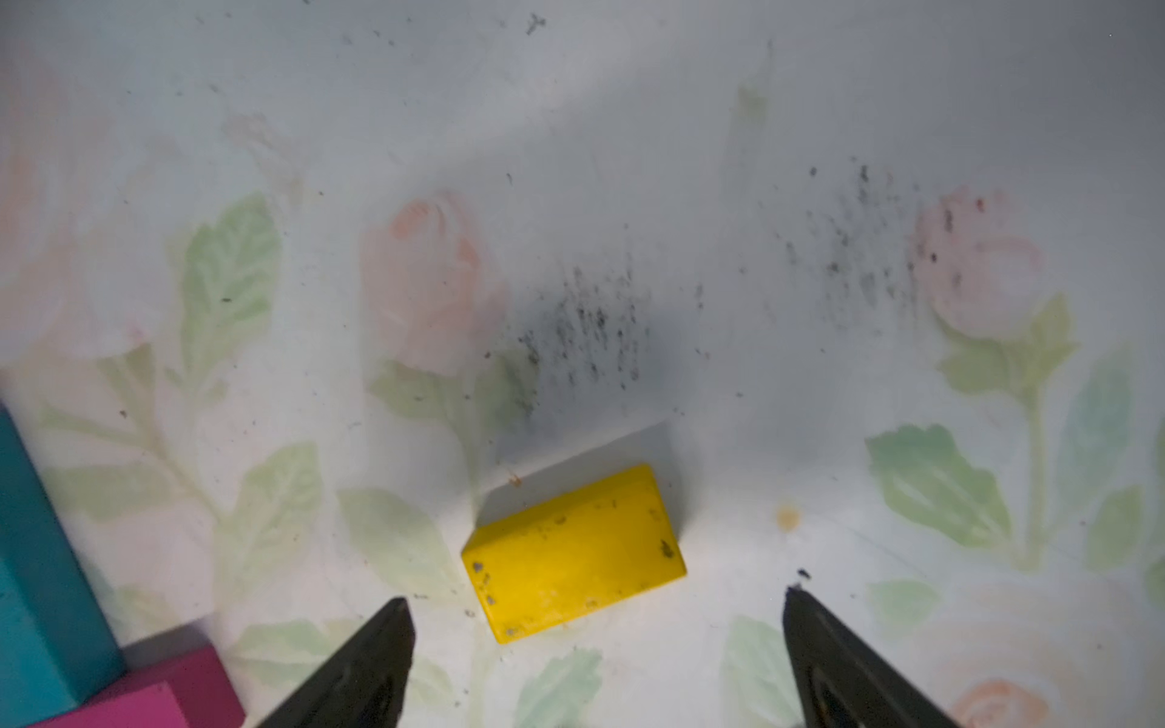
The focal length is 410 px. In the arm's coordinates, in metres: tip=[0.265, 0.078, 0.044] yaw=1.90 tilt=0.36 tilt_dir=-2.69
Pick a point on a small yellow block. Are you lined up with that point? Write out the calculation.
Small yellow block: pixel (573, 555)
Going straight down, the gripper lands at: (590, 558)
Error right in the picture ~ -0.005 m
Error up in the picture ~ 0.001 m
Picture right, in the arm's axes = (cos(yaw), sin(yaw)) = (cos(1.90), sin(1.90)) = (-0.323, 0.946)
Picture up, in the arm's axes = (-sin(yaw), cos(yaw)) = (-0.946, -0.323)
Move = error right * picture right + error up * picture up = -0.005 * (-0.323, 0.946) + 0.001 * (-0.946, -0.323) = (0.001, -0.005) m
Goal = tip + move = (0.265, 0.078) + (0.001, -0.005) = (0.266, 0.073) m
Length of the move = sqrt(0.001**2 + (-0.005)**2) = 0.005 m
Lined up (within 0.02 m)? 0.005 < 0.02, so yes
